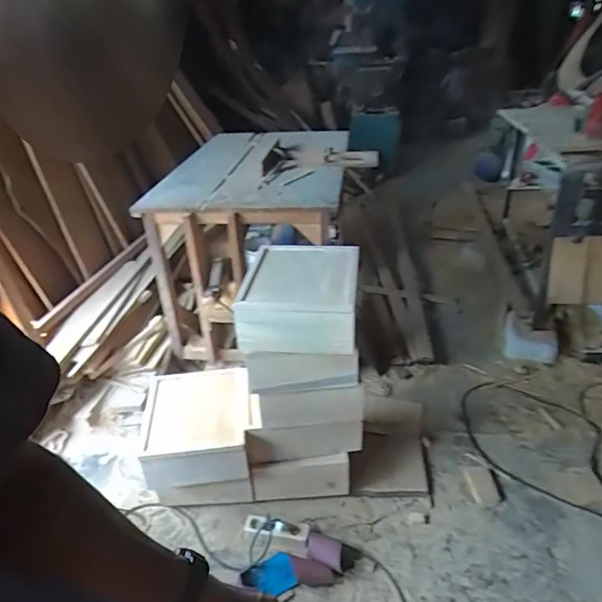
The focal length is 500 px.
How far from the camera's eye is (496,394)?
1853 mm

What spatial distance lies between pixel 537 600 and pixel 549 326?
3.916 ft

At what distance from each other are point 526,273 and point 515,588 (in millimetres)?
1297

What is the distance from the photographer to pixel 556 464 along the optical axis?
5.225 ft

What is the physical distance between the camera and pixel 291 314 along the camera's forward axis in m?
1.220

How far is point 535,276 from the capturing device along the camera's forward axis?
213.9 centimetres

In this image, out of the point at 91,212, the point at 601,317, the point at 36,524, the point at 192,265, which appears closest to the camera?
the point at 36,524

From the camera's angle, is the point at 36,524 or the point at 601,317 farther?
the point at 601,317

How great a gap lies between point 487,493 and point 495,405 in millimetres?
354

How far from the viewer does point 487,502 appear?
1.525m

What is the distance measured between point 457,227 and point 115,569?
2.690 meters

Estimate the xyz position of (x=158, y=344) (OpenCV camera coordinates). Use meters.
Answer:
(-0.575, 0.178, 2.021)

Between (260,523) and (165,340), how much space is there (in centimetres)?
86.2

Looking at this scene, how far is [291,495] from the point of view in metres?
1.531

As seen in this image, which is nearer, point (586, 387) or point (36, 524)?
point (36, 524)

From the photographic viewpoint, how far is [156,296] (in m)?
2.035

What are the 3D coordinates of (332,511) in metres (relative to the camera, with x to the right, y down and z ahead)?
(0.096, 0.642, 1.528)

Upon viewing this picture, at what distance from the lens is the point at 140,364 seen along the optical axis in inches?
77.02

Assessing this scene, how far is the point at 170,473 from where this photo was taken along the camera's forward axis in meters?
1.410

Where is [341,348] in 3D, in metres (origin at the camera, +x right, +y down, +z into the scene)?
(0.102, 0.120, 1.260)

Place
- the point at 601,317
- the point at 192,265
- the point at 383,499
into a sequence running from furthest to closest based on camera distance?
1. the point at 601,317
2. the point at 192,265
3. the point at 383,499

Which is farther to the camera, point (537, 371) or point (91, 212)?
point (91, 212)

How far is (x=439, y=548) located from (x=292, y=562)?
1.363 ft
